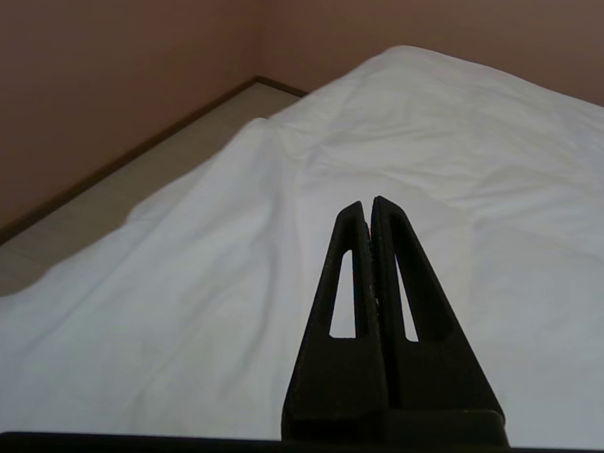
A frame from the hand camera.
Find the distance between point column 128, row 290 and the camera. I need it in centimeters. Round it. ~41 centimeters.
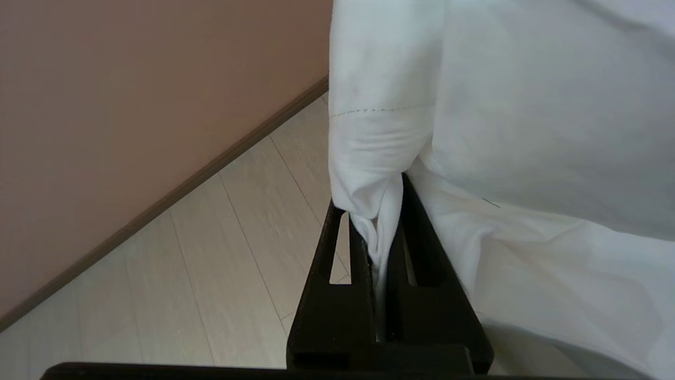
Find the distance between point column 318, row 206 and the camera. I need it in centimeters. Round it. ~91 centimeters.
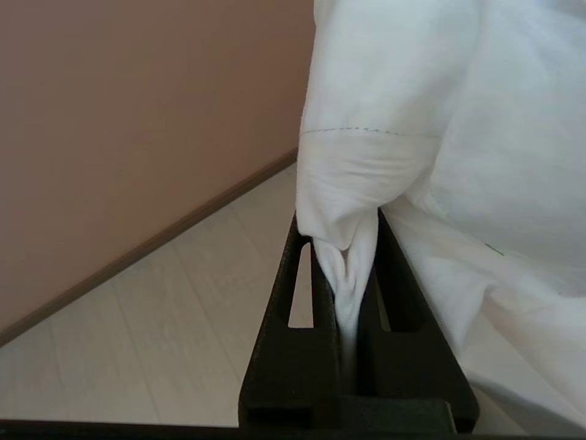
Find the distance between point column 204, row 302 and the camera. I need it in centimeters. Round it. ~107 centimeters.
